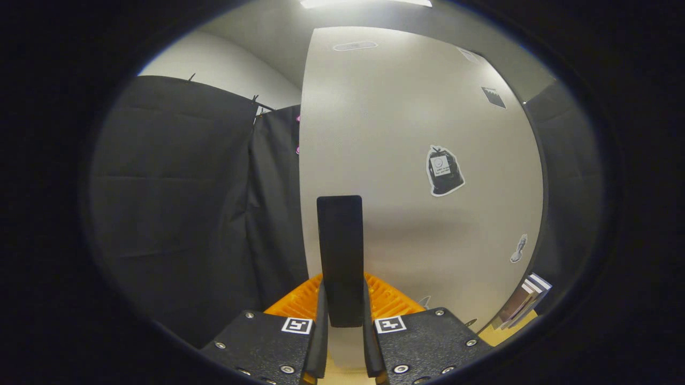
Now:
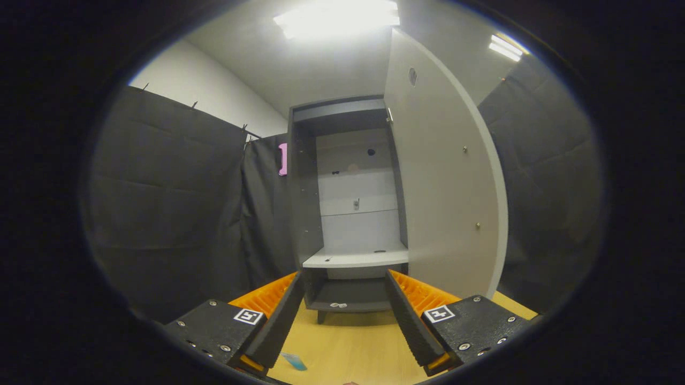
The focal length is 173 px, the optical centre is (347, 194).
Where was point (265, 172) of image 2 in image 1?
[278, 152]
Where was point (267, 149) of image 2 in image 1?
[282, 122]
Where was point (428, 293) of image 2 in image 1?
on the gripper
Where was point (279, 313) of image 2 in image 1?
on the gripper
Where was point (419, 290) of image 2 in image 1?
on the gripper
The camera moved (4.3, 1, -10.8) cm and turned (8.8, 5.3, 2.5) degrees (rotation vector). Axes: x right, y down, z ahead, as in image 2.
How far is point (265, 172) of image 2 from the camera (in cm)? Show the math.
In image 1: (278, 152)
Lens distortion: too large to triangulate
Depth ~ 107.3 cm
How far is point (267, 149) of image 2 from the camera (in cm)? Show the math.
In image 1: (282, 122)
Lens distortion: too large to triangulate
Depth ~ 111.4 cm
